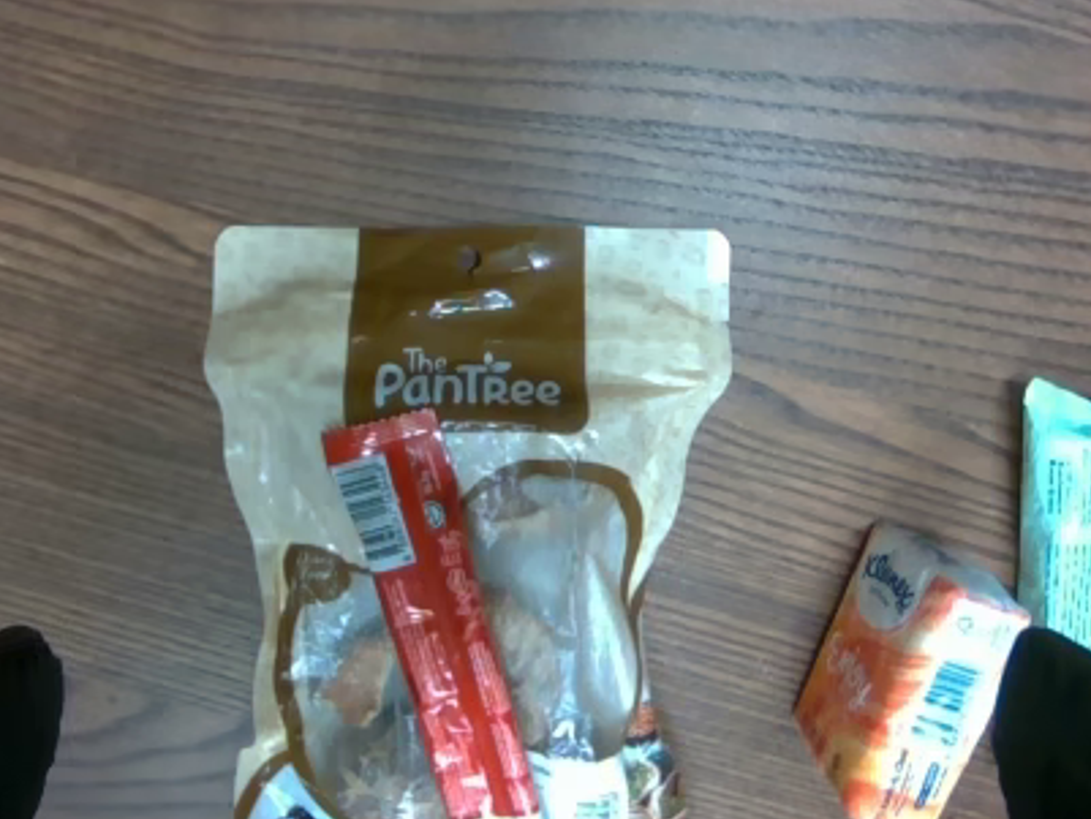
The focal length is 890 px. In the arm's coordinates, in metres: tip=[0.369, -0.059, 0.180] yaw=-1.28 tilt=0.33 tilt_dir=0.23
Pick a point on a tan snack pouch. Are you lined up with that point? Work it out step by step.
Tan snack pouch: pixel (545, 333)
Where the gripper would land: (500, 411)
Gap right in the image ≈ 0.014 m
Gap up in the image ≈ 0.021 m
Image right, in the arm's axes = (cos(yaw), sin(yaw)) = (cos(-1.28), sin(-1.28)) = (0.287, -0.958)
Image up, in the arm's axes = (-sin(yaw), cos(yaw)) = (0.958, 0.287)
Move = gap right × image right + gap up × image up = 0.014 × (0.287, -0.958) + 0.021 × (0.958, 0.287) = (0.024, -0.007) m
New position = tip + move = (0.369, -0.059) + (0.024, -0.007) = (0.393, -0.066) m
Length of the move = √(0.024² + (-0.007)²) = 0.025 m
Lined up (within 0.02 m)? 0.025 ≥ 0.02, so no
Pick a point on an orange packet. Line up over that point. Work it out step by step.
Orange packet: pixel (896, 706)
Where the gripper would land: (500, 411)
Gap right in the image ≈ 0.110 m
Gap up in the image ≈ -0.079 m
Image right, in the arm's axes = (cos(yaw), sin(yaw)) = (cos(-1.28), sin(-1.28)) = (0.287, -0.958)
Image up, in the arm's axes = (-sin(yaw), cos(yaw)) = (0.958, 0.287)
Move = gap right × image right + gap up × image up = 0.110 × (0.287, -0.958) + (-0.079) × (0.958, 0.287) = (-0.044, -0.128) m
New position = tip + move = (0.369, -0.059) + (-0.044, -0.128) = (0.325, -0.187) m
Length of the move = √((-0.044)² + (-0.128)²) = 0.135 m
Lined up before moving (within 0.02 m)? 0.135 ≥ 0.02, so no
